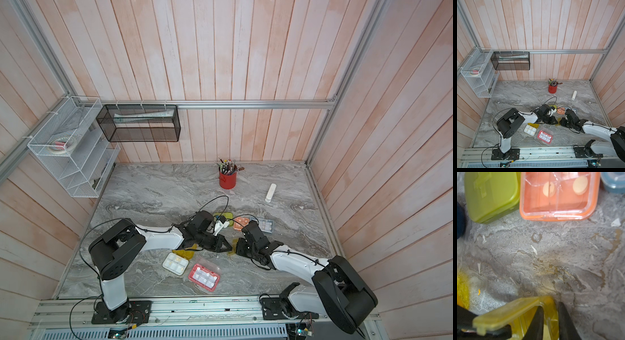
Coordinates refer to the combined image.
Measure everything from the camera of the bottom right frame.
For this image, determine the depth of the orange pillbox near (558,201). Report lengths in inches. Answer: Approx. 3.1in
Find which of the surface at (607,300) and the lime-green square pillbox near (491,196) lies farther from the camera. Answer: The lime-green square pillbox near (491,196)
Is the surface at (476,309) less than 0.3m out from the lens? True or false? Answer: True
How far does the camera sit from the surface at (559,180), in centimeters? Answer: Approx. 7.6cm
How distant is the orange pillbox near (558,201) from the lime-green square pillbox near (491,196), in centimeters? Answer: Approx. 8.3cm
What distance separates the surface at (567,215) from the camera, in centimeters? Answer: Approx. 6.9cm
